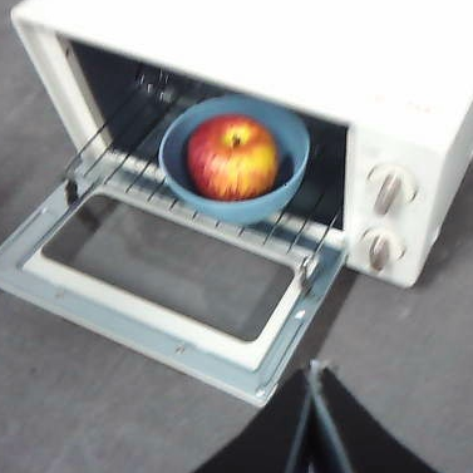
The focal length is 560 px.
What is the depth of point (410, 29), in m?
0.428
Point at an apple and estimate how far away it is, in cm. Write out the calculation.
Pixel: (232, 158)
Endpoints: (186, 158), (279, 158)
Size in pixels = 279 - 186 = 93 px
True size ≈ 7.3 cm
Depth = focal length * true size / size in pixels = 560 * 7.3 / 93 = 44.0 cm
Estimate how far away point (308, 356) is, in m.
0.510
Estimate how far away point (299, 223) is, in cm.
52.5
